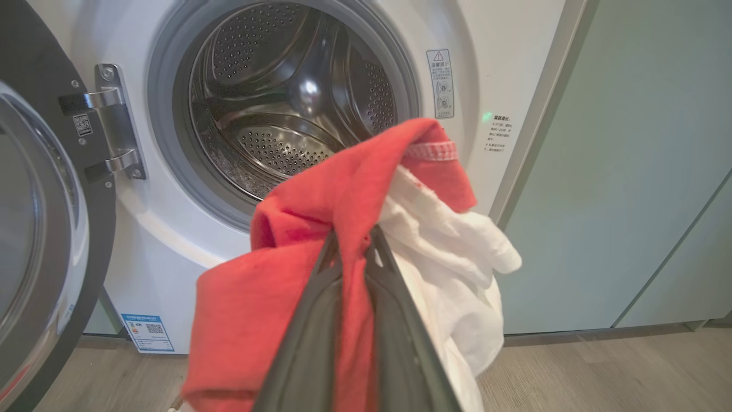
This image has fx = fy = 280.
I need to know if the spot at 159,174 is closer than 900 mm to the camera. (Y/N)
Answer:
Y
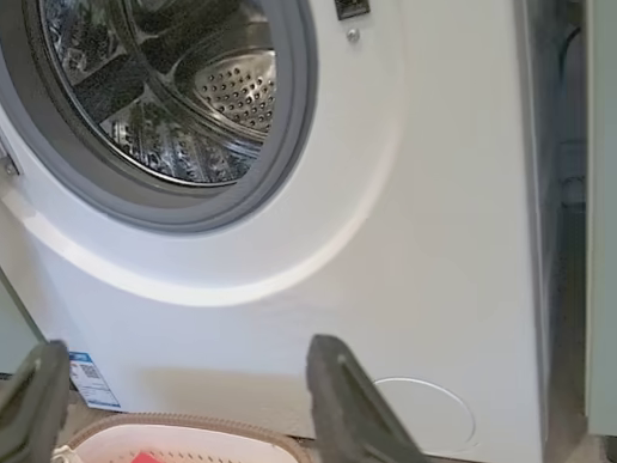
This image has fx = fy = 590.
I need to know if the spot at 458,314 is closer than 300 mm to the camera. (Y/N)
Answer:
N
